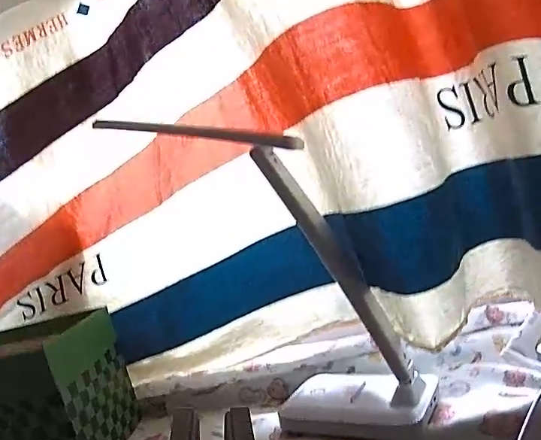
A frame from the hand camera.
Q: Estimate the real-world distance between the spot at (488, 322) and the white desk lamp seen at (361, 396). Reply in plain English.
A: The Euclidean distance from the spot at (488, 322) to the white desk lamp seen at (361, 396) measures 18.0 centimetres.
Q: Estimate the real-world distance between the spot at (530, 16) and the spot at (43, 122). Reply in plain English.
A: The Euclidean distance from the spot at (530, 16) to the spot at (43, 122) measures 44.0 centimetres.
Q: Estimate the real-world distance between the spot at (314, 36) and the spot at (475, 424). Reply in plain English.
A: The Euclidean distance from the spot at (314, 36) to the spot at (475, 424) measures 31.7 centimetres.
